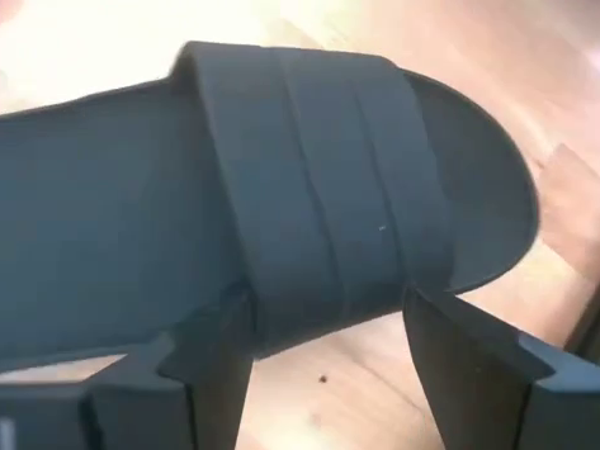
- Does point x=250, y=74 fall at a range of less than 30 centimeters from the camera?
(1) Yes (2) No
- (1)
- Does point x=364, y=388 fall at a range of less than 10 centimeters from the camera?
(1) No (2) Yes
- (1)
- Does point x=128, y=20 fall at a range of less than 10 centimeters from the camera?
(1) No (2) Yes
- (1)
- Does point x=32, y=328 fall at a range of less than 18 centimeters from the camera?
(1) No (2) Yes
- (2)
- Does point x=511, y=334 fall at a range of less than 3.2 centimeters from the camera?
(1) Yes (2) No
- (2)
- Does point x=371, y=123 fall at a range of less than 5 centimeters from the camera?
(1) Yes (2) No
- (2)
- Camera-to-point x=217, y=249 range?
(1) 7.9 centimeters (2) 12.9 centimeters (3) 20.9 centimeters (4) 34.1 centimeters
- (2)
